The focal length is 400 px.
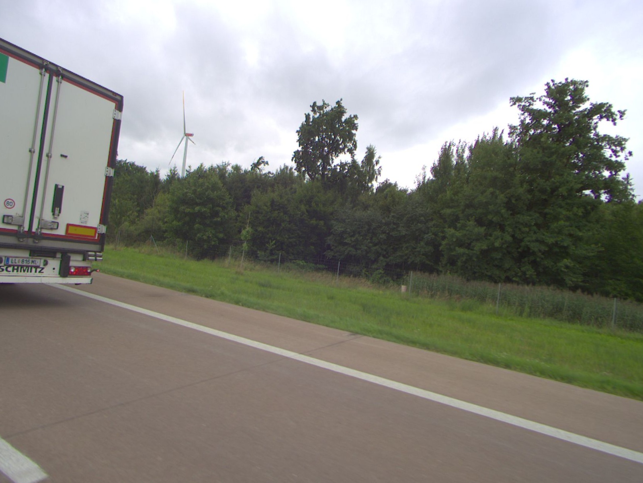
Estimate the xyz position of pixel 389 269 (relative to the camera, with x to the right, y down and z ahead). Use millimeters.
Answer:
(6764, 2731, 40582)

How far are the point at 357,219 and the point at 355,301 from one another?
64.0ft

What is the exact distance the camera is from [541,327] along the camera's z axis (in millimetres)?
19062

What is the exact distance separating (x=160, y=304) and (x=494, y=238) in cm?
2757

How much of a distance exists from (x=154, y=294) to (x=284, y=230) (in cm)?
2825

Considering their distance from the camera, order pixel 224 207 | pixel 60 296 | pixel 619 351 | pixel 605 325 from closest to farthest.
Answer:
pixel 60 296
pixel 619 351
pixel 605 325
pixel 224 207

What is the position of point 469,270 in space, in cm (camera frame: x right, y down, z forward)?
(1164, 221, 3217)

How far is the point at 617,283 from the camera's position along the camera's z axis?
3205 centimetres

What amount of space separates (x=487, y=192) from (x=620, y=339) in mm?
15424

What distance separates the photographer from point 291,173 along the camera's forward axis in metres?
68.1

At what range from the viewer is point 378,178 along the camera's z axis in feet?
171

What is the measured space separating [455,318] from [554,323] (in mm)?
6508

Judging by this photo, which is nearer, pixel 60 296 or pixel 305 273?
pixel 60 296

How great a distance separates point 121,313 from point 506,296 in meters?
24.5

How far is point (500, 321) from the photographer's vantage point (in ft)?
63.6

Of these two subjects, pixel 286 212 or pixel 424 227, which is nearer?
pixel 424 227

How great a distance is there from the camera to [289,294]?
18.5 meters

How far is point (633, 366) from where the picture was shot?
481 inches

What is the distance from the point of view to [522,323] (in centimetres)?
2021

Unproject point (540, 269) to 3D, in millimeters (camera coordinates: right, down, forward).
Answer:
(16267, 2005, 30598)

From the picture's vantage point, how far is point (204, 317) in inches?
307

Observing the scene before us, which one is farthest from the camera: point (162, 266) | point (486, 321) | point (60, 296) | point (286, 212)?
point (286, 212)

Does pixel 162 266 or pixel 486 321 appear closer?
pixel 486 321
